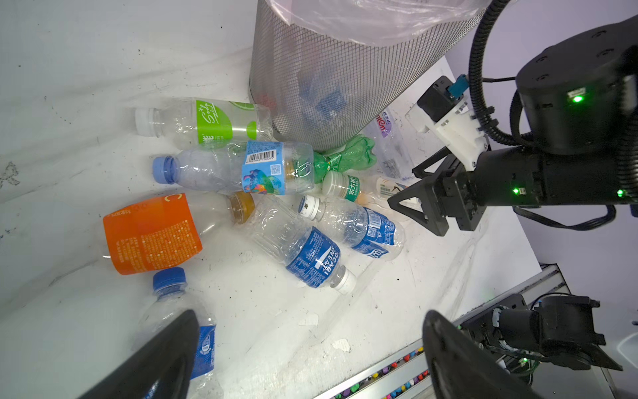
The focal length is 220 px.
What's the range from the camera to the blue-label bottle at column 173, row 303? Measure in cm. 25.1
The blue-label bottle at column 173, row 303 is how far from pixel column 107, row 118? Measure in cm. 23.7
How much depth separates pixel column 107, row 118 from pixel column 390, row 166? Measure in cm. 17.5
